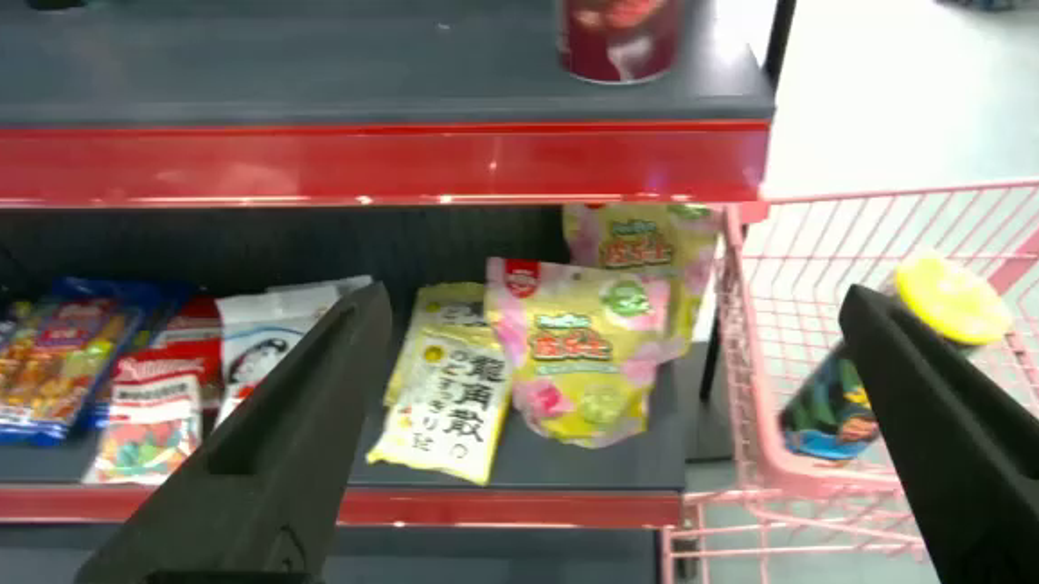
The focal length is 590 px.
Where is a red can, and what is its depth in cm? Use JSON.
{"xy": [615, 33], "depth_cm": 29.2}
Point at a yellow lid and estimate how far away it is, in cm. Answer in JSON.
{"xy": [955, 302], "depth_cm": 35.9}
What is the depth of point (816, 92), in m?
2.206
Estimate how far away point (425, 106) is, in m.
0.299
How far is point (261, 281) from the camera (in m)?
0.805
